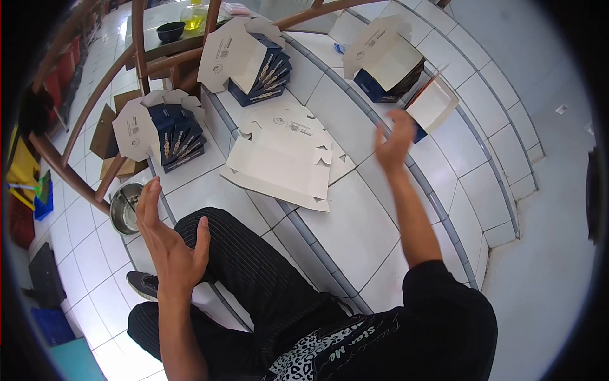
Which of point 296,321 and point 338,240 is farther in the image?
point 338,240

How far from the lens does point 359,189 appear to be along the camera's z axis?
627 mm

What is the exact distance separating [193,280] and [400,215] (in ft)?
1.35

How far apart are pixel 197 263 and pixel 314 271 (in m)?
0.46

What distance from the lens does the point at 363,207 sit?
60.7 centimetres

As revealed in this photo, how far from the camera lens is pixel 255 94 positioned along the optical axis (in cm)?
55.2

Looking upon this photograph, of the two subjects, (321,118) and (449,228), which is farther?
(321,118)

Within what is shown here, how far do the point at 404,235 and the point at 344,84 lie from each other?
471 millimetres

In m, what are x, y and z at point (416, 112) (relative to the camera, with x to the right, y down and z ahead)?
(0.346, -0.255, 0.492)

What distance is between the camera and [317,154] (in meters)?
0.59

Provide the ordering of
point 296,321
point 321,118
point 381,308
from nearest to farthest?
1. point 296,321
2. point 381,308
3. point 321,118

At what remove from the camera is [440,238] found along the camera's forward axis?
0.50m

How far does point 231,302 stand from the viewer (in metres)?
0.50

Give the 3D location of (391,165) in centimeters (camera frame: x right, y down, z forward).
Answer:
(18.2, -6.2, 37.6)

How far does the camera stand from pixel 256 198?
0.64m

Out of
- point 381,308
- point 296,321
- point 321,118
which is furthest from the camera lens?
point 321,118

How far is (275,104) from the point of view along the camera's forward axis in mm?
623

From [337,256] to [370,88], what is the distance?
0.52 m

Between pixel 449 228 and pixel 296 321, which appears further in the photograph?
pixel 449 228

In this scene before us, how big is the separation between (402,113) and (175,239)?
0.46m

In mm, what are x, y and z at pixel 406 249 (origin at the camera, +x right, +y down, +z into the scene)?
(226, 120, 376)

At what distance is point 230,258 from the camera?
385 mm

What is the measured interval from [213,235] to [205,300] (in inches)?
17.27
